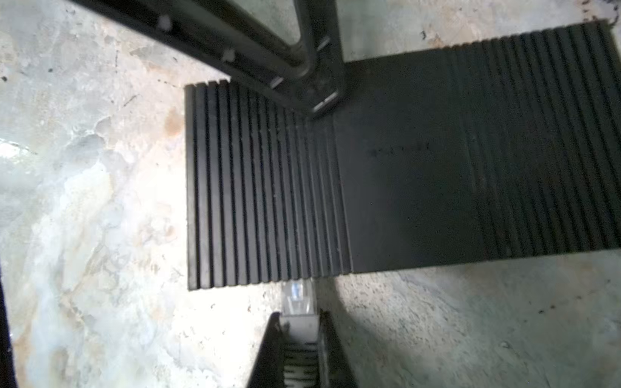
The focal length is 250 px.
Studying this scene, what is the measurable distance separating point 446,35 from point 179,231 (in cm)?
14.2

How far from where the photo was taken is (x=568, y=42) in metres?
0.093

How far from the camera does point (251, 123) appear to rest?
9.3 cm

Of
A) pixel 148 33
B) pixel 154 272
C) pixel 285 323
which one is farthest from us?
pixel 154 272

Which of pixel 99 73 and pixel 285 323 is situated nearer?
pixel 285 323

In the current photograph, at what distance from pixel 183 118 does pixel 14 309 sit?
107mm

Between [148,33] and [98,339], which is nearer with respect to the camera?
[148,33]

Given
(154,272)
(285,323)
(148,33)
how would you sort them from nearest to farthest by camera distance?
(148,33) < (285,323) < (154,272)

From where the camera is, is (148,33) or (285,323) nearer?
(148,33)

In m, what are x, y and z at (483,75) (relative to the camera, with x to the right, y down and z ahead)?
(0.063, -0.041, 0.094)

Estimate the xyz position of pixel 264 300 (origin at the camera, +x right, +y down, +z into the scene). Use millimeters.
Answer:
(-18, 39, 103)

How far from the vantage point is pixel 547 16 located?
0.111m

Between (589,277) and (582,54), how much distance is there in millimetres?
76

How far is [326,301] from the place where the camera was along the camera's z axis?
0.102 meters

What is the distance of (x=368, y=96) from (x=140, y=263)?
0.114 m

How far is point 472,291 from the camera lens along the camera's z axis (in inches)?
3.94

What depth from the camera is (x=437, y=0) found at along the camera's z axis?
11.5 cm

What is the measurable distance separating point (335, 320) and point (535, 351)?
0.232ft

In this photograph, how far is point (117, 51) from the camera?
0.122 metres

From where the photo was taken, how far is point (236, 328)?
4.04 inches

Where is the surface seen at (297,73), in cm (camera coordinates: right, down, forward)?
(-0.4, -3.5, 7.6)

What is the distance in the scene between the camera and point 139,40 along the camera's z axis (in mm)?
122

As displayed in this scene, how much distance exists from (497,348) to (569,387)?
0.082 feet
